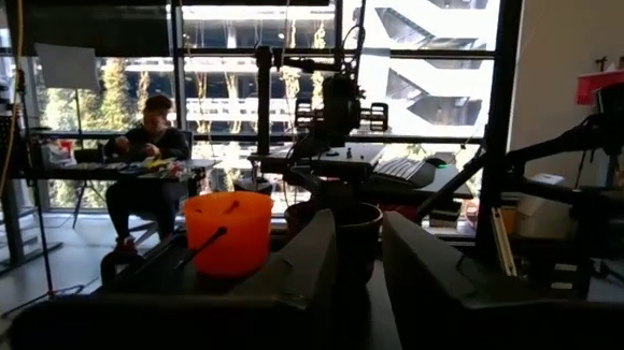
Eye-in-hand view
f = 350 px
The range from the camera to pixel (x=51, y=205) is 3.46 m.
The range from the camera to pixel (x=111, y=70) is 3.26 m.
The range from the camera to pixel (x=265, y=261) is 0.69 m.
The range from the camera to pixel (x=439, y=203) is 0.78 m.
